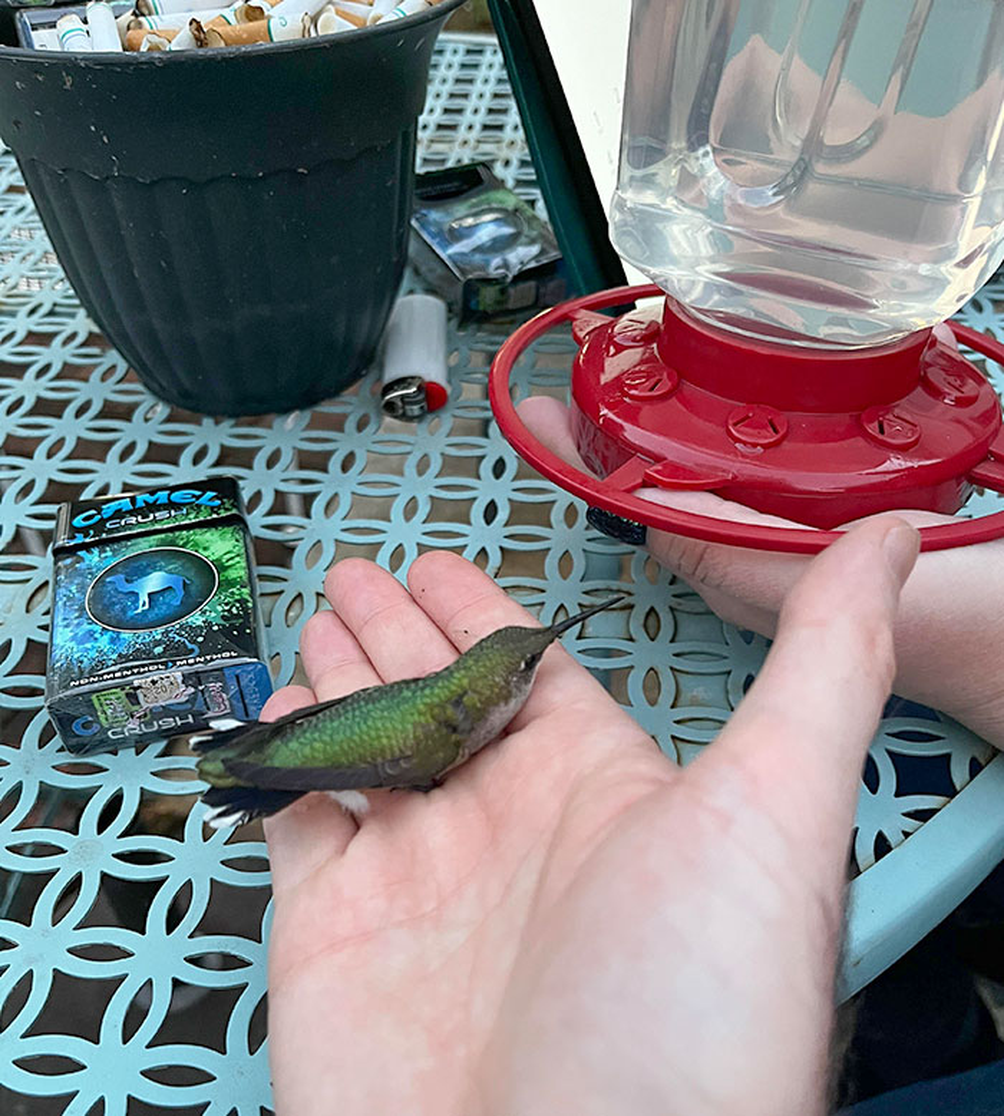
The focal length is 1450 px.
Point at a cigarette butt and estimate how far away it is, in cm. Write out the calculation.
Pixel: (256, 32)
Edge pixels: (205, 38), (301, 27)
Apparent size = sqrt((301 - 205)^2 + (38 - 27)^2) = 97 px
Actual size ≈ 2.8 cm
Depth = focal length * actual size / apparent size = 1450 * 2.8 / 97 = 41.9 cm
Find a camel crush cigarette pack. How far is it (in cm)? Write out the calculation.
Pixel: (152, 616)
Edge pixels: (126, 742), (181, 486)
Apparent size = sqrt((181 - 126)^2 + (742 - 486)^2) = 262 px
Actual size ≈ 7.2 cm
Depth = focal length * actual size / apparent size = 1450 * 7.2 / 262 = 39.8 cm
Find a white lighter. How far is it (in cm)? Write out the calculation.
Pixel: (415, 357)
Edge pixels: (409, 419), (420, 294)
Apparent size = sqrt((420 - 409)^2 + (419 - 294)^2) = 125 px
Actual size ≈ 4.5 cm
Depth = focal length * actual size / apparent size = 1450 * 4.5 / 125 = 52.2 cm
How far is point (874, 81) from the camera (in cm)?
47.0
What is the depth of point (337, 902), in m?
0.345
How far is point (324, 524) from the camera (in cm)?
47.7
